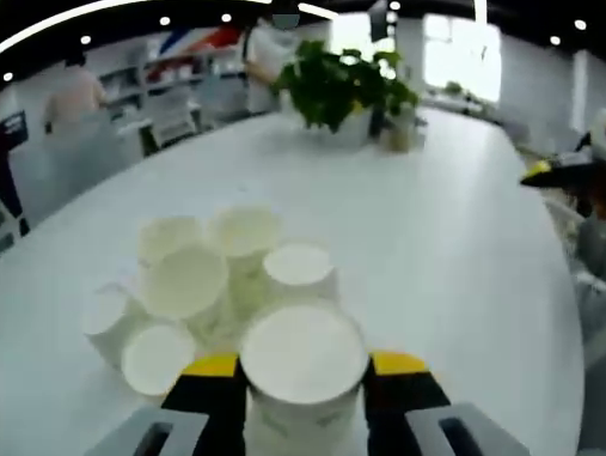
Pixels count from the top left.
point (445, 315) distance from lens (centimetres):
22.1
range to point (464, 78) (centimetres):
348.3
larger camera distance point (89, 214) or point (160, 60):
point (160, 60)
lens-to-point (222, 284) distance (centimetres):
16.7
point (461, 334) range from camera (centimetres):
19.9
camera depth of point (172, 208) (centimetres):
43.9
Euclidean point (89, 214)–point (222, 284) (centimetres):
57.3
